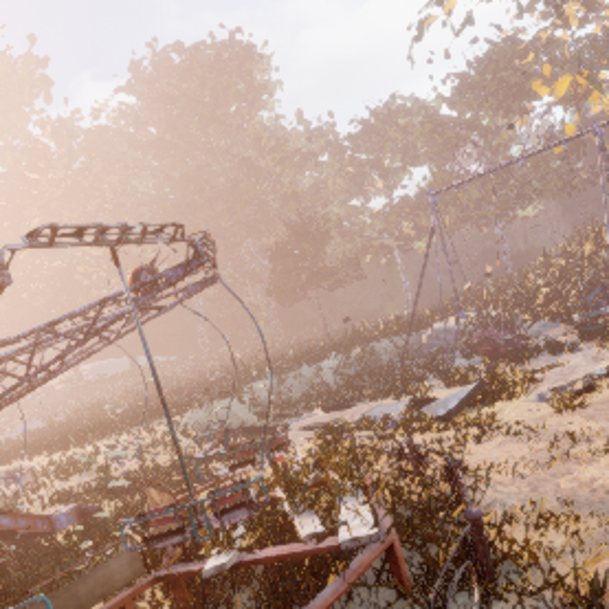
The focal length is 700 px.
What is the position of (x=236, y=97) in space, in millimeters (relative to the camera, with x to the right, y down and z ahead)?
(-5778, -16408, 62216)

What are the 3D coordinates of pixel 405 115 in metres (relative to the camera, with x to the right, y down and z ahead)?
(9.62, -17.43, 72.78)

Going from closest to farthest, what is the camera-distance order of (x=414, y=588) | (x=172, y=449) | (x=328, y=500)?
(x=414, y=588) → (x=328, y=500) → (x=172, y=449)

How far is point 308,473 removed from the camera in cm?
971

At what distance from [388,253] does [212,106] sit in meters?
21.7

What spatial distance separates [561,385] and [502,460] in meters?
6.91

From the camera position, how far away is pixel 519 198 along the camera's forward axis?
5998 centimetres

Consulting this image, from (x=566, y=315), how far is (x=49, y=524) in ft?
73.5

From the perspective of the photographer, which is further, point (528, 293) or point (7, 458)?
point (528, 293)

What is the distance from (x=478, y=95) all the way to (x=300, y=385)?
3896 centimetres

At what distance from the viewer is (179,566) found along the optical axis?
726cm

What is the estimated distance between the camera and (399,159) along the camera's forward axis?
238 feet

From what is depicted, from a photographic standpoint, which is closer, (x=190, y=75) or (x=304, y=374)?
(x=304, y=374)

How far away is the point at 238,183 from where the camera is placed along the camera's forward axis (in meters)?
61.0

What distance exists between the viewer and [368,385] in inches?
999

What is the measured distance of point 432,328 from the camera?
3256 cm

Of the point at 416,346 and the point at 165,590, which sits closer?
the point at 165,590

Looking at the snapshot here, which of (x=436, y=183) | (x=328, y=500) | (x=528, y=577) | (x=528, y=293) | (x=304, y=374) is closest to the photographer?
(x=528, y=577)

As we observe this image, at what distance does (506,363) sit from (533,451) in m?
12.9

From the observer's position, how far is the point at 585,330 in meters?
23.8

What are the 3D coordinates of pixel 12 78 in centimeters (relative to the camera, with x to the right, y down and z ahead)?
(-2779, -2062, 7068)

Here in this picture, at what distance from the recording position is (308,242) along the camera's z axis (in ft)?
168

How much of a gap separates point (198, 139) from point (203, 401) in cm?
4261
